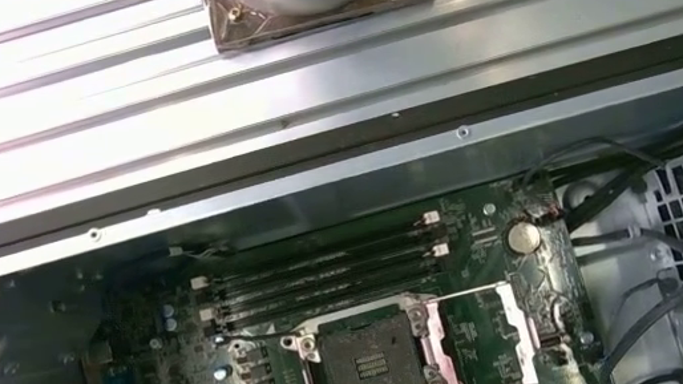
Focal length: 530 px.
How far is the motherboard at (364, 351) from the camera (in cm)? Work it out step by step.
Actual size ≈ 30.4 cm
Edge pixels: (110, 351), (601, 351)
Size in pixels = 601 − 110 = 491 px
Depth = focal length × actual size / size in pixels = 530 × 30.4 / 491 = 32.8 cm
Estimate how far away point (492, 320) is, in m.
0.331
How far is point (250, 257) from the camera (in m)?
0.336
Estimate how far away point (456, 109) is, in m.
0.190
